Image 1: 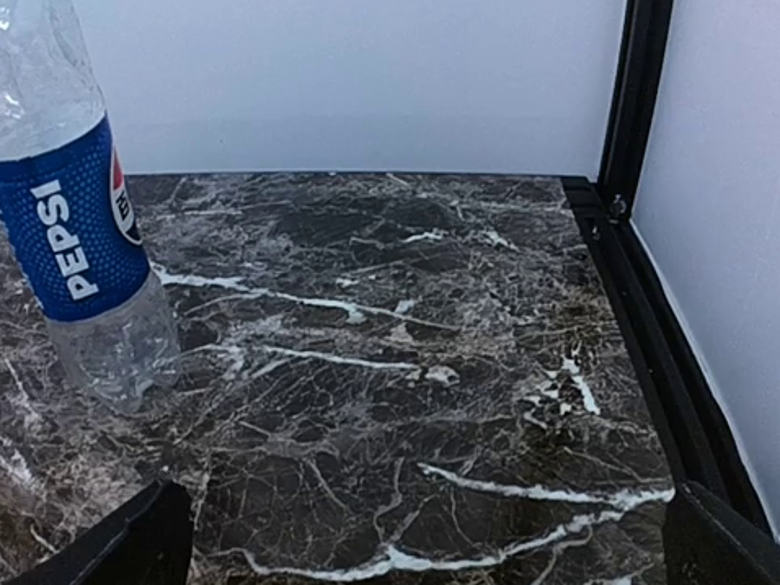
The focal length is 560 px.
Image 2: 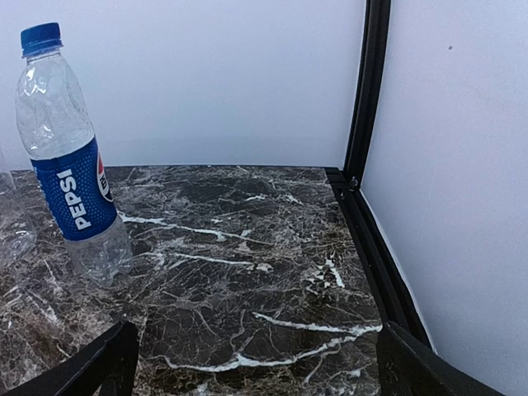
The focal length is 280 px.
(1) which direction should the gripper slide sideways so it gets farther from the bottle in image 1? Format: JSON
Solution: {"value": "right"}
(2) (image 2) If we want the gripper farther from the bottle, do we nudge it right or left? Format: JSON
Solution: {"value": "right"}
